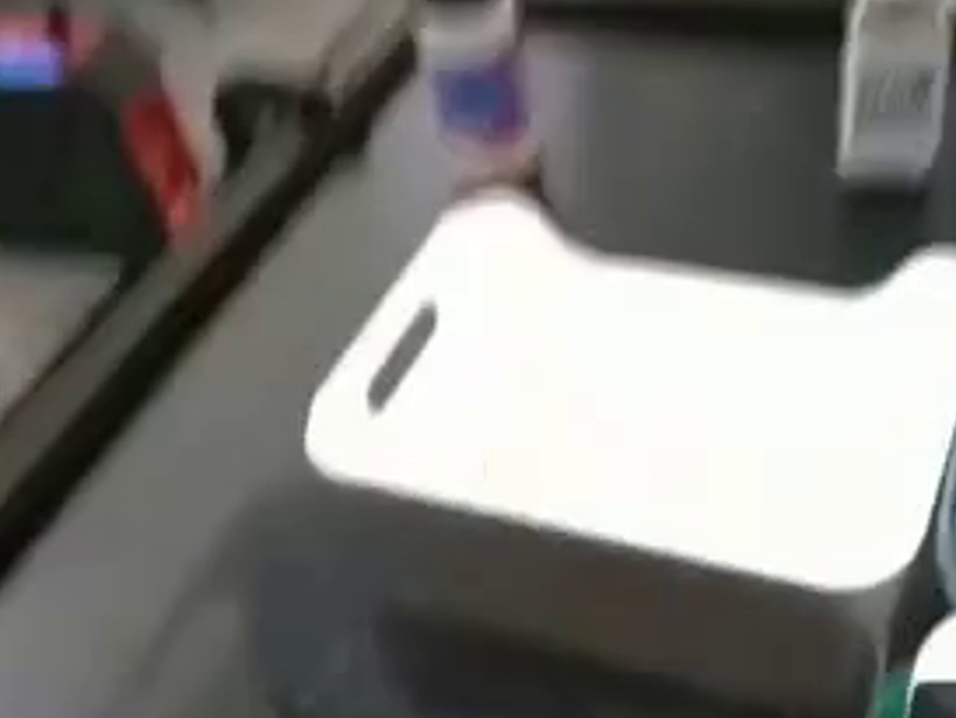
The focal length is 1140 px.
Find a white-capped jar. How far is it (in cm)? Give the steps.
Location: (908, 82)
Edges: (844, 33), (952, 47)
Span in pixels = sqrt((952 - 844)**2 + (47 - 33)**2) = 109 px
Real span ~ 4.5 cm
Distance = focal length * real span / span in pixels = 1140 * 4.5 / 109 = 47.1 cm
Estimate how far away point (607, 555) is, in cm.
32.7
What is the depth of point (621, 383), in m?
0.451
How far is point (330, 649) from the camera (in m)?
0.408
